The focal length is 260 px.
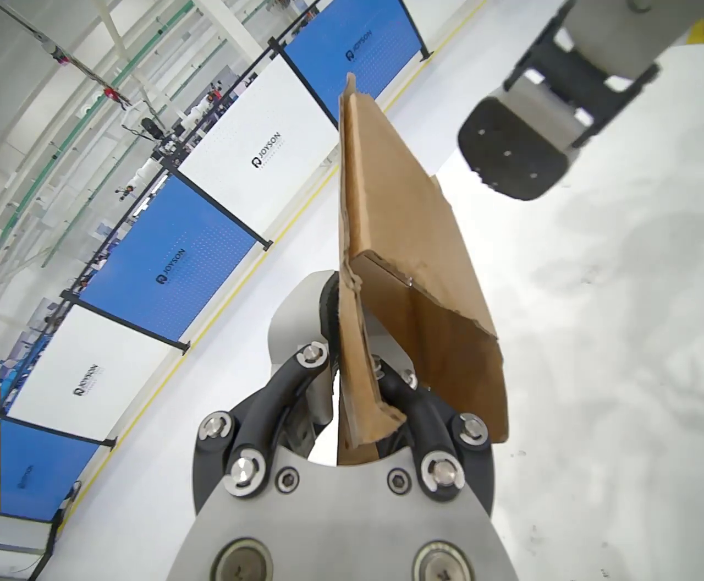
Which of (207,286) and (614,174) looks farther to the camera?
(207,286)

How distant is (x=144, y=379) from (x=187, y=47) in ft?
15.153

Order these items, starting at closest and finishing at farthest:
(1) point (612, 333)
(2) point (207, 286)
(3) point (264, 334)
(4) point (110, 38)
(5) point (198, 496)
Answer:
(5) point (198, 496) → (1) point (612, 333) → (3) point (264, 334) → (2) point (207, 286) → (4) point (110, 38)

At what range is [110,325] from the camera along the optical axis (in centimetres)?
234.2

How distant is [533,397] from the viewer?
0.232 m

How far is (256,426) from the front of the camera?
6.8 cm

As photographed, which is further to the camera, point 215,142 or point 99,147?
point 99,147

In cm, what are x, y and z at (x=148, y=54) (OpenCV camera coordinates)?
(-278.2, -348.1, 342.3)

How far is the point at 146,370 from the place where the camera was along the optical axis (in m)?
2.655

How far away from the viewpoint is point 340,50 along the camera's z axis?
242.8 centimetres

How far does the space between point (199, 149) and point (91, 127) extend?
2.750 meters

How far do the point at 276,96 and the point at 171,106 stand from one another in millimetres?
2474

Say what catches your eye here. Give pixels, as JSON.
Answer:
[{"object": "carton", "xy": [406, 247]}]

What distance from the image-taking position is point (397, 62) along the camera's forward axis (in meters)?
2.714

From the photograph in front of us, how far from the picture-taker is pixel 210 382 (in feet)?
6.577

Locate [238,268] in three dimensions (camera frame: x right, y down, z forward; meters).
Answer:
(-1.058, -0.294, 2.669)

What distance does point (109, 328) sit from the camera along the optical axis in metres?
2.345

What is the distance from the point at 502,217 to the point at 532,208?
35mm
